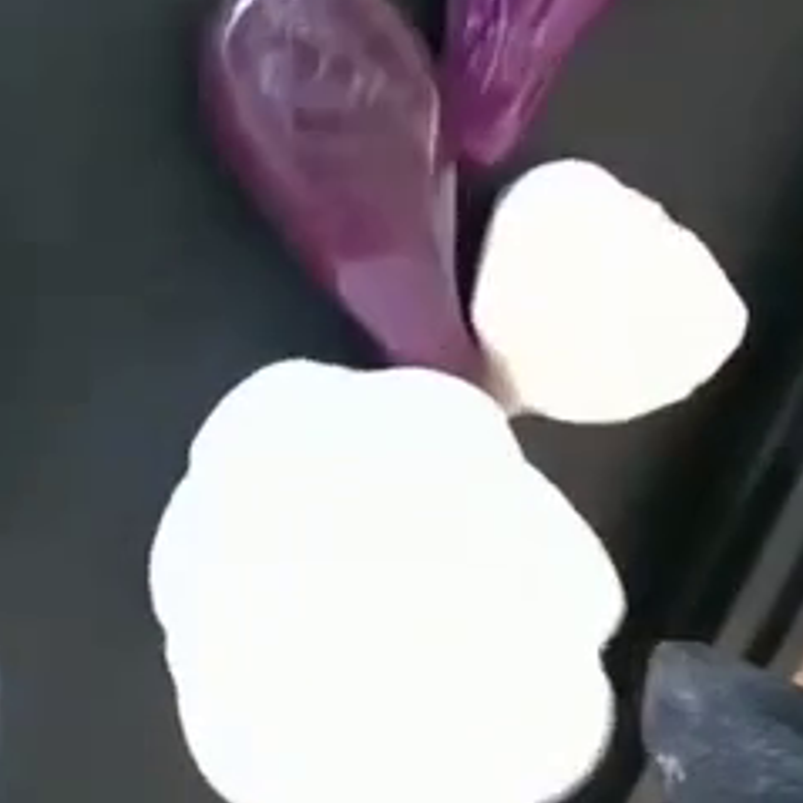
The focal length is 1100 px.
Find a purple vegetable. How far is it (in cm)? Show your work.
Pixel: (314, 68)
Edge pixels: (253, 197), (448, 160)
Apparent size = sqrt((448 - 253)^2 + (197 - 160)^2) = 198 px
Physical size: about 2.5 cm
Depth = focal length * physical size / apparent size = 1100 * 2.5 / 198 = 13.9 cm
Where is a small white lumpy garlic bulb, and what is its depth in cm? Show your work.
Pixel: (606, 307)
Edge pixels: (495, 213), (680, 398)
Apparent size = sqrt((680 - 495)^2 + (398 - 213)^2) = 262 px
Physical size: about 3.5 cm
Depth = focal length * physical size / apparent size = 1100 * 3.5 / 262 = 14.7 cm
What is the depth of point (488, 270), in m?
0.144
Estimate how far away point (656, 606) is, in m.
0.186
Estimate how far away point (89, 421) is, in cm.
15.5
